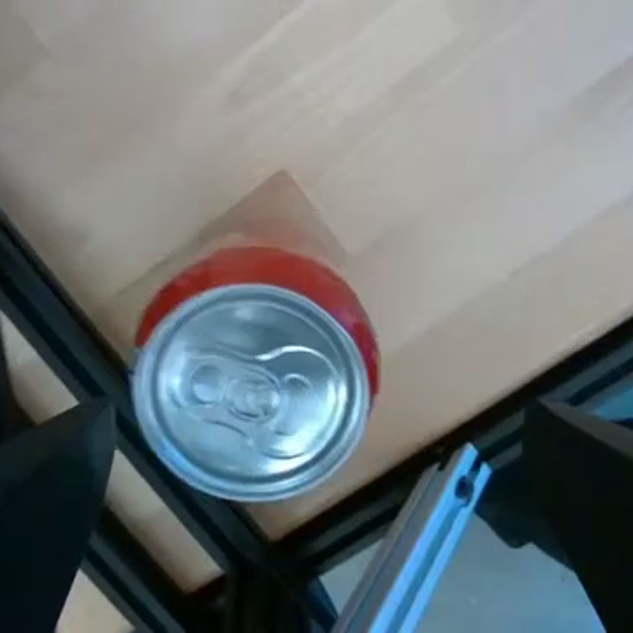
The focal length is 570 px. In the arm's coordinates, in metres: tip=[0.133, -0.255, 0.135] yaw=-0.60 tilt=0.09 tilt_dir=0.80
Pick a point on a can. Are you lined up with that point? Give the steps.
Can: at (257, 366)
Where the gripper would land: (302, 379)
Error right in the image ~ -0.010 m
Error up in the image ~ 0.003 m
Image right, in the arm's axes = (cos(yaw), sin(yaw)) = (cos(-0.60), sin(-0.60)) = (0.825, -0.565)
Image up, in the arm's axes = (-sin(yaw), cos(yaw)) = (0.565, 0.825)
Move = error right * image right + error up * image up = -0.010 * (0.825, -0.565) + 0.003 * (0.565, 0.825) = (-0.007, 0.008) m
New position = tip + move = (0.133, -0.255) + (-0.007, 0.008) = (0.126, -0.247) m
Distance to move = sqrt((-0.007)**2 + 0.008**2) = 0.011 m
Lined up (within 0.02 m)? 0.011 < 0.02, so yes
